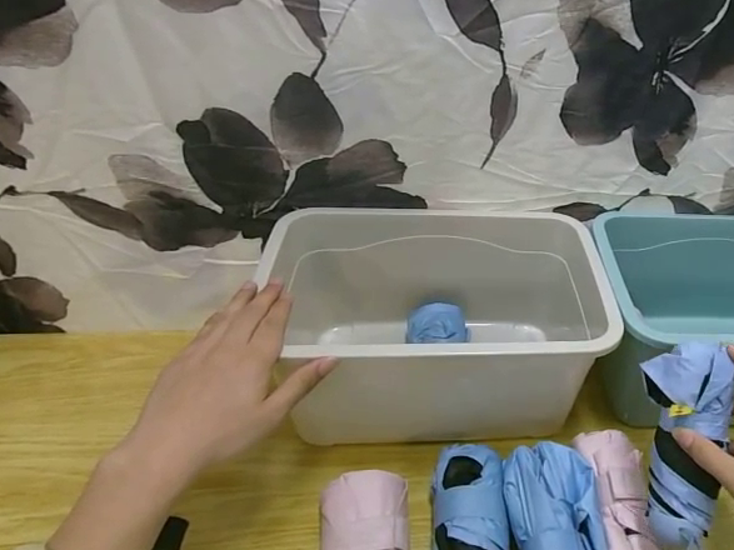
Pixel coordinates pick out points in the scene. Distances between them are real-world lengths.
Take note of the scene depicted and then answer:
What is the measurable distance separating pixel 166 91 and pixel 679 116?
18.90 inches

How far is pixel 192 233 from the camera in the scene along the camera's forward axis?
0.701m

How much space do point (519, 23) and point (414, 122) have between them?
0.141 m

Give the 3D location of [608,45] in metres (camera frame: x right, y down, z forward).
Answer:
(0.221, -0.239, 0.526)

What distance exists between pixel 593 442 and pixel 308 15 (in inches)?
19.38

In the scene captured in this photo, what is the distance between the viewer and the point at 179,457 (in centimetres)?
42.7

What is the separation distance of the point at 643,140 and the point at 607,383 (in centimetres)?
29.7

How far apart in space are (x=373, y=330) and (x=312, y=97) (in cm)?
30.2

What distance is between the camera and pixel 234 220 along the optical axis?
685 mm

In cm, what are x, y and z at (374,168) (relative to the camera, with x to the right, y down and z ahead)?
(1.0, -12.0, 63.2)

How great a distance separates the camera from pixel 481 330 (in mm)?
746

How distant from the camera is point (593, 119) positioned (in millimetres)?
582

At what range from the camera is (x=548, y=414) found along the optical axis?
58.3cm

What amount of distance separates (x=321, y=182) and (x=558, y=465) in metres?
0.386

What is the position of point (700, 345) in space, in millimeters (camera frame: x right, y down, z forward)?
(248, 61, 416)

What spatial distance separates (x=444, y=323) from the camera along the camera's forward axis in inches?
26.41

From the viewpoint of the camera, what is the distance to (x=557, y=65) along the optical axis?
21.28 inches

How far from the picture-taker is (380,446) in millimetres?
631
